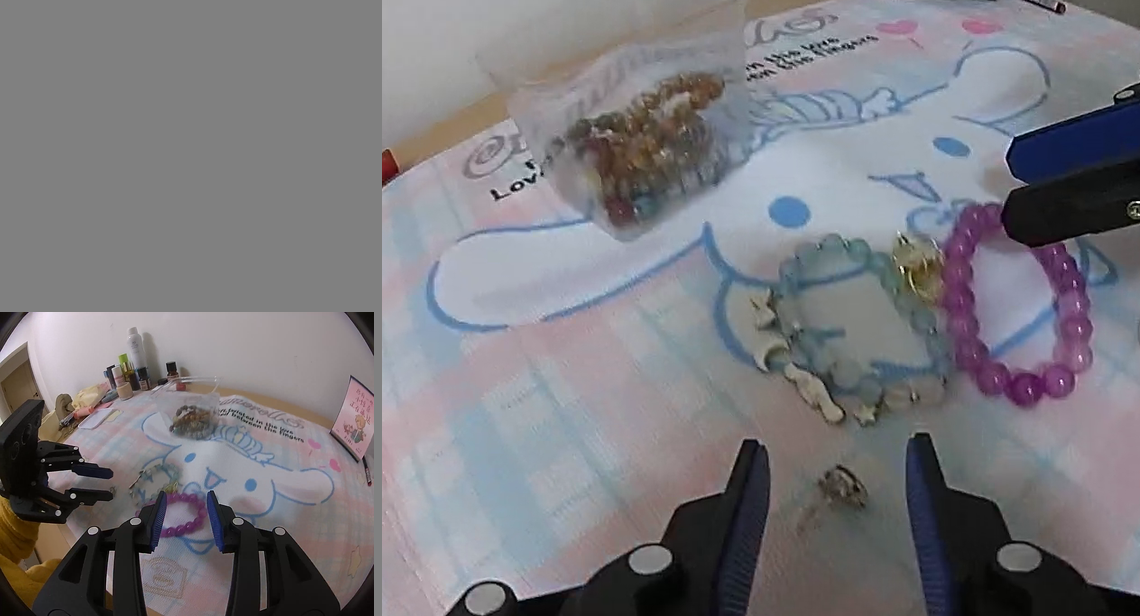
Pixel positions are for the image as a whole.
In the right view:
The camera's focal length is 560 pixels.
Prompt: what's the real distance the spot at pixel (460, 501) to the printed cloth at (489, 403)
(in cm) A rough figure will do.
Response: 3 cm

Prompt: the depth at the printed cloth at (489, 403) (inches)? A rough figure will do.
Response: 6 in

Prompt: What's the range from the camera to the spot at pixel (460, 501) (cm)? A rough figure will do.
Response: 14 cm

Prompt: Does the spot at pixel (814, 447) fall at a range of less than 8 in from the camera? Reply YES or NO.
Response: YES

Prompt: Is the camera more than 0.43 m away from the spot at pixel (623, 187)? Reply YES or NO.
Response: NO

